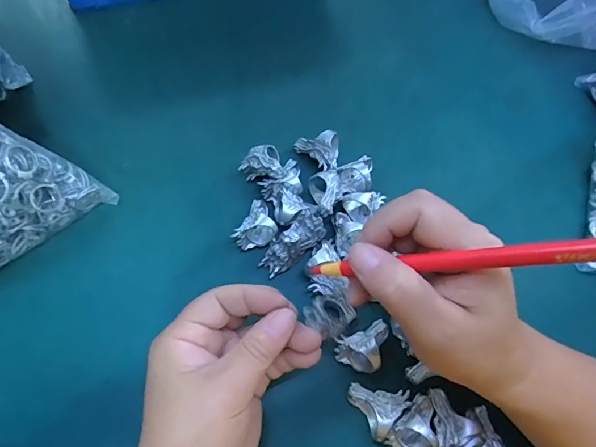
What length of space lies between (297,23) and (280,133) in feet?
0.494

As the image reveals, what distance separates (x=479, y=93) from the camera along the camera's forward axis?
0.419 m

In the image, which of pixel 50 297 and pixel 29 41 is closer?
pixel 50 297

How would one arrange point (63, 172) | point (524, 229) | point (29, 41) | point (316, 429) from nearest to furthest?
point (316, 429)
point (63, 172)
point (524, 229)
point (29, 41)

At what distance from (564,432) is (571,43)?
40.1cm

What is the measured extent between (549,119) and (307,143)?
242 mm

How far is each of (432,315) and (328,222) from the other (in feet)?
0.522

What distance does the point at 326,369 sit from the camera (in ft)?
0.944

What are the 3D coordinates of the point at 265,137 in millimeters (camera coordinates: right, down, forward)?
(-28, -76, 372)

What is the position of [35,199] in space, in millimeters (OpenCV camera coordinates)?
(-186, -17, 298)

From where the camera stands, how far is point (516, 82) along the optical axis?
0.427 metres

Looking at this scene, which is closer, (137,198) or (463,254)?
(463,254)

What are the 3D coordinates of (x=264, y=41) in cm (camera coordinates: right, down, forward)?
(-3.5, -18.6, 43.1)

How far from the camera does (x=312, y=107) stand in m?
0.397

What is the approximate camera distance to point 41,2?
0.430 meters

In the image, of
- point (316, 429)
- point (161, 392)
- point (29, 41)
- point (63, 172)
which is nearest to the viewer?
point (161, 392)

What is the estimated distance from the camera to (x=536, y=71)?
43.3cm

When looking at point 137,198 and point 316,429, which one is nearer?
point 316,429

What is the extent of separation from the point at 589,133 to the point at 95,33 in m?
0.484

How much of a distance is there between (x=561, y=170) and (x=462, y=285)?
0.259 m

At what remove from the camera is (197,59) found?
411mm

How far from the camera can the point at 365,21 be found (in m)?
0.447

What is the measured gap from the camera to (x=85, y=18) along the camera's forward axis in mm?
429
